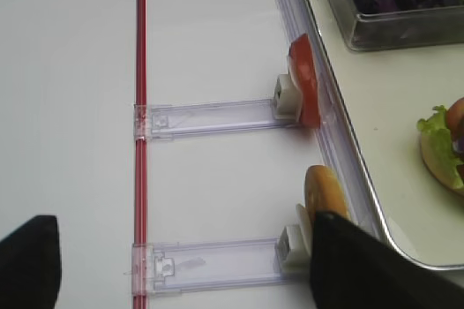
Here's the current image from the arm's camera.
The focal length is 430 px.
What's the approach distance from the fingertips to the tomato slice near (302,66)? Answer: Something like 257 mm.
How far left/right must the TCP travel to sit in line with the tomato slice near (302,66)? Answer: Close to 101 mm right.
